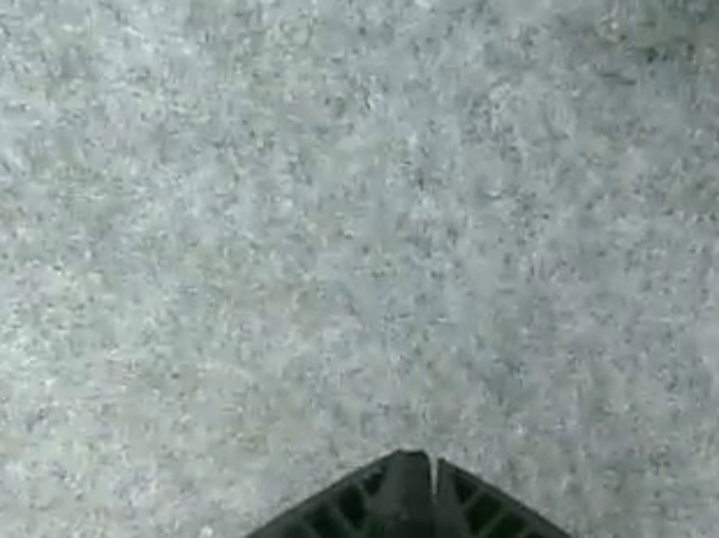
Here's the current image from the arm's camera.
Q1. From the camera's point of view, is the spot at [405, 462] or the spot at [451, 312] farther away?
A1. the spot at [451, 312]

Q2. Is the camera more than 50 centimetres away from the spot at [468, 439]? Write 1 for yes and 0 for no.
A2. 0

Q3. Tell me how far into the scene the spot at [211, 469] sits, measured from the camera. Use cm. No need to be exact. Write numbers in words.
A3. twenty-three centimetres

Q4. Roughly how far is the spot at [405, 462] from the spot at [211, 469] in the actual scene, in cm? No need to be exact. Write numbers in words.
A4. ten centimetres

